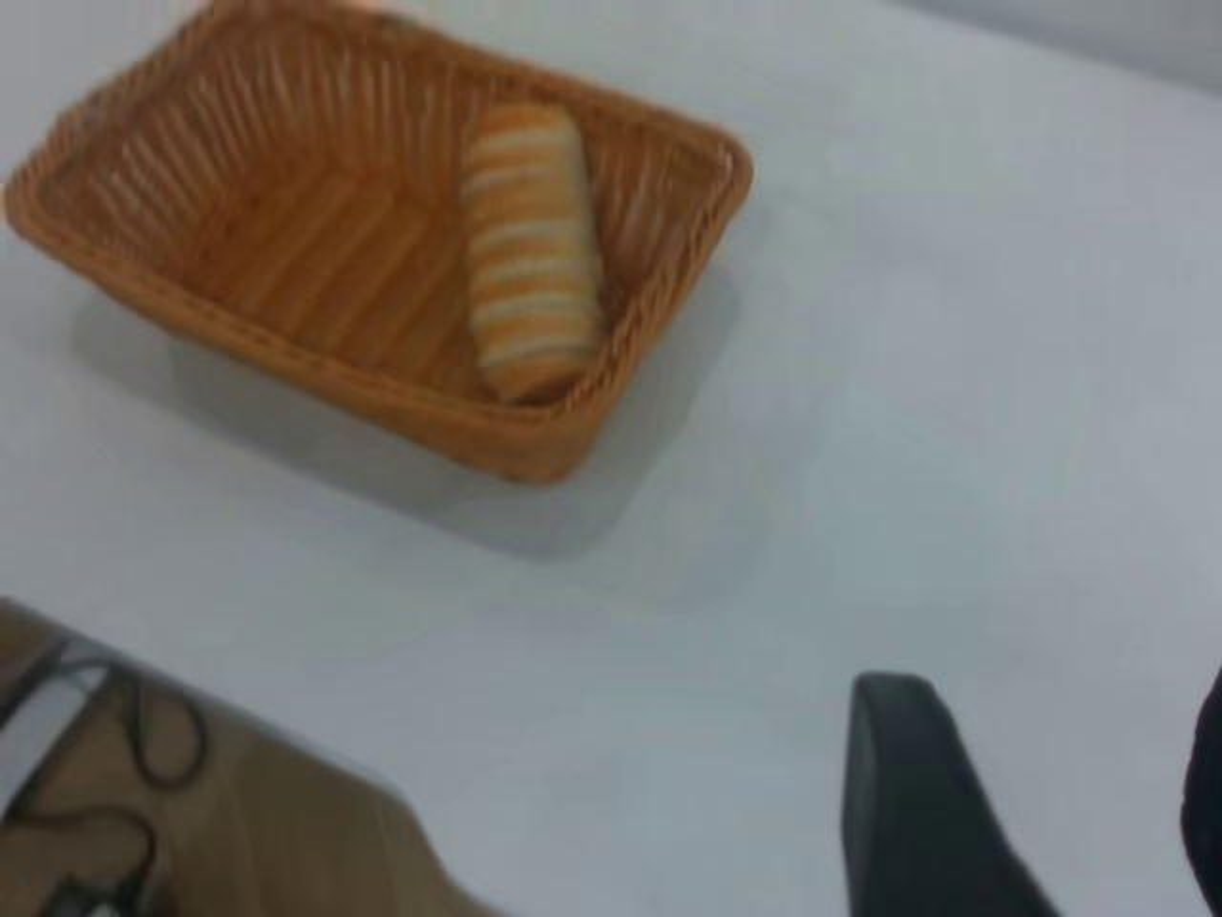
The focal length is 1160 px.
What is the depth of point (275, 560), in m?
0.511
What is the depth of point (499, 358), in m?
0.518
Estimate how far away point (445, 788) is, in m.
0.455
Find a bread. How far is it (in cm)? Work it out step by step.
Position in the image: (531, 249)
Opposite edges: (466, 257), (597, 248)
Apparent size = √((597 - 466)² + (257 - 248)²) = 131 px
Physical size ≈ 6.1 cm
Distance = focal length × physical size / apparent size = 1160 × 6.1 / 131 = 54.0 cm
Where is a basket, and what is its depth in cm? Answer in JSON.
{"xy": [252, 190], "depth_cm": 62.1}
